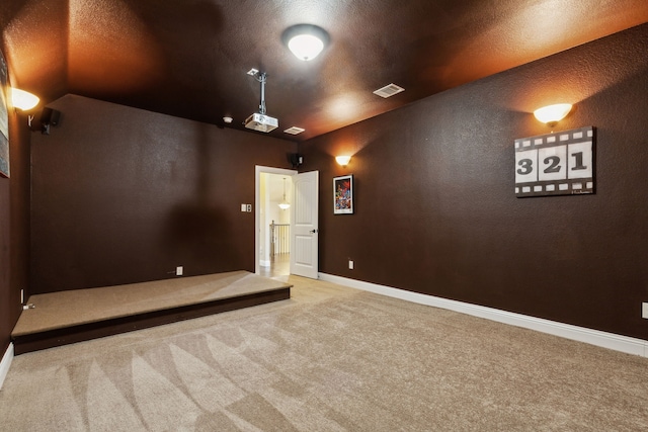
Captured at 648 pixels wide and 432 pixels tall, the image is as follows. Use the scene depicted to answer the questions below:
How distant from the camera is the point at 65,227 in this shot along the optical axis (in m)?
3.78

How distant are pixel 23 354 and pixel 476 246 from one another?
181 inches

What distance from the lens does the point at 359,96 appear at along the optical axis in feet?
12.7

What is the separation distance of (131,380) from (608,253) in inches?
162

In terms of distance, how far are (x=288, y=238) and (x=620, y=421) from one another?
29.6ft

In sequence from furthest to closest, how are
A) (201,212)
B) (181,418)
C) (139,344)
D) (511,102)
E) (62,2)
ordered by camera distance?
(201,212), (511,102), (139,344), (62,2), (181,418)

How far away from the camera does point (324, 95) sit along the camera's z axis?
3805 mm

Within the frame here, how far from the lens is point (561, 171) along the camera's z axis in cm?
288

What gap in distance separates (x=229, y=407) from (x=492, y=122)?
148 inches

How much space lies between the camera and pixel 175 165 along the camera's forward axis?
4.70m

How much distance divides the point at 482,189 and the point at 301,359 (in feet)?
9.10

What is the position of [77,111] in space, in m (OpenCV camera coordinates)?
(-3.29, -1.39, 3.87)

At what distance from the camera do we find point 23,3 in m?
1.89

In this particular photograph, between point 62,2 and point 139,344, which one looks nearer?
point 62,2

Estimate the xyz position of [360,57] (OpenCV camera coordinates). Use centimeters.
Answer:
(37, -160, 291)

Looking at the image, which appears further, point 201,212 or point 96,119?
point 201,212

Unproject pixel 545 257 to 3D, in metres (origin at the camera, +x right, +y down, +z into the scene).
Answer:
(2.29, 0.43, 3.00)

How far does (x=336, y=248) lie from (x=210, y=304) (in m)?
2.49

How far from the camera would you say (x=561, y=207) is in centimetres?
291

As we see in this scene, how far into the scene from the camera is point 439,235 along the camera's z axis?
12.7ft

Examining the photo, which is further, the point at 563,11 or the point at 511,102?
the point at 511,102

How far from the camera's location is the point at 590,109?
9.00 ft

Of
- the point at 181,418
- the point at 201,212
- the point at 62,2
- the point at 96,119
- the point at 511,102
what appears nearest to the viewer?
the point at 181,418
